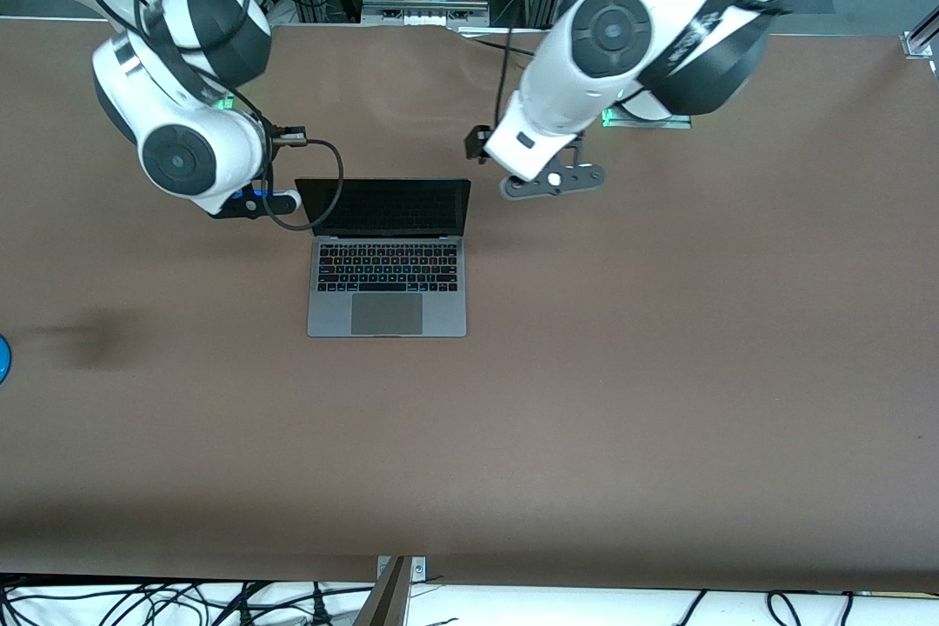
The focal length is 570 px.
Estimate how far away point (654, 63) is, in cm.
52.1
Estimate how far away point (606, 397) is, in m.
1.055
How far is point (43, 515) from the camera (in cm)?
98.7
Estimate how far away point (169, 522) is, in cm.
98.3
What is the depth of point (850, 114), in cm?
125.8
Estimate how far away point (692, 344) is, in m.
1.087
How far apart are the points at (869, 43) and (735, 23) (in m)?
1.203
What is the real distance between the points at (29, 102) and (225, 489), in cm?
97.9
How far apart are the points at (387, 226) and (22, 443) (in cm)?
78.6
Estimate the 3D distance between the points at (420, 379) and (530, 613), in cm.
43.5
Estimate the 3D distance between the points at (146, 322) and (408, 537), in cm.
64.1
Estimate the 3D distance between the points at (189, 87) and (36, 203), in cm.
85.7
